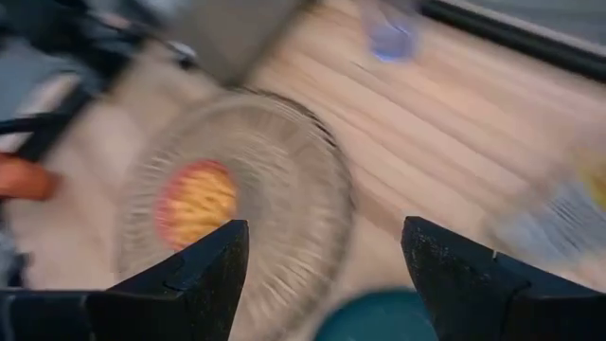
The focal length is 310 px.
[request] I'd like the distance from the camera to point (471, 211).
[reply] 33.0 centimetres, roughly.
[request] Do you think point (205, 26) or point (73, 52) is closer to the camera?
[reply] Point (205, 26) is nearer the lens.
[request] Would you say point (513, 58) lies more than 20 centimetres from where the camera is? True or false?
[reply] True
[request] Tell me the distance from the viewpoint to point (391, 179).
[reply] It's roughly 37.1 centimetres from the lens.
